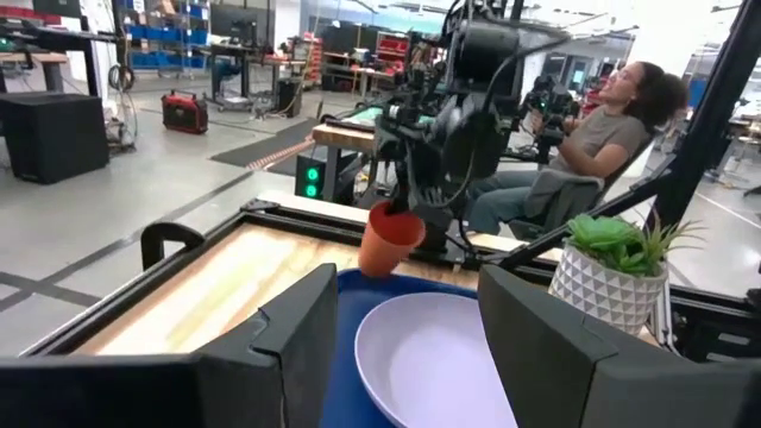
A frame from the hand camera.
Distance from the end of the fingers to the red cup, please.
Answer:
about 41.0 cm
